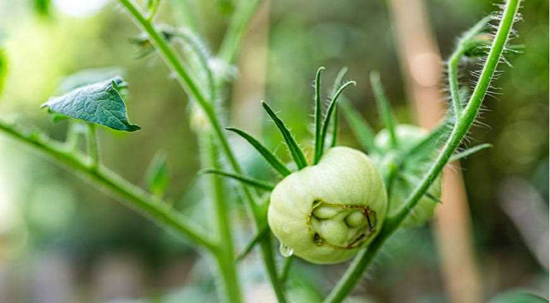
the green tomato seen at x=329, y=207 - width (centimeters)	4.0
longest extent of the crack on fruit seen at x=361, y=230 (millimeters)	23
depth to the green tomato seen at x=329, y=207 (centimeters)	31.4
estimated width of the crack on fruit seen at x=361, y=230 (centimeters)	1.5
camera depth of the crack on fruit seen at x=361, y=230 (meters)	0.322
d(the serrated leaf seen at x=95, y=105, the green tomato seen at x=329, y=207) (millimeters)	85
